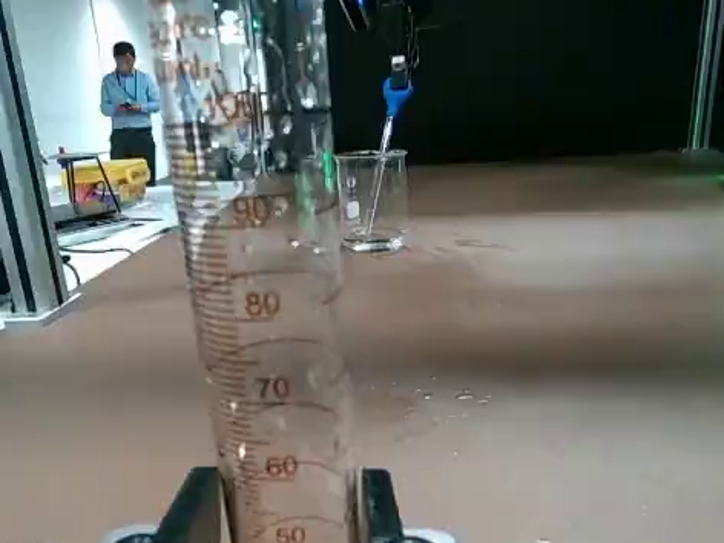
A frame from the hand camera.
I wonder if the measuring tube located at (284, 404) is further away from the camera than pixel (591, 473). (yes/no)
No.
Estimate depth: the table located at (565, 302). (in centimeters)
54.1 centimeters.
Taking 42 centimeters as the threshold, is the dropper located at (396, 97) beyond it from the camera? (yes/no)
Yes.
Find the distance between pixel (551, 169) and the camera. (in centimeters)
143.3 centimeters.
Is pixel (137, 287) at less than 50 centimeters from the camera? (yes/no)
No.
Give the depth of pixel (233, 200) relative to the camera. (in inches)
3.9 inches.
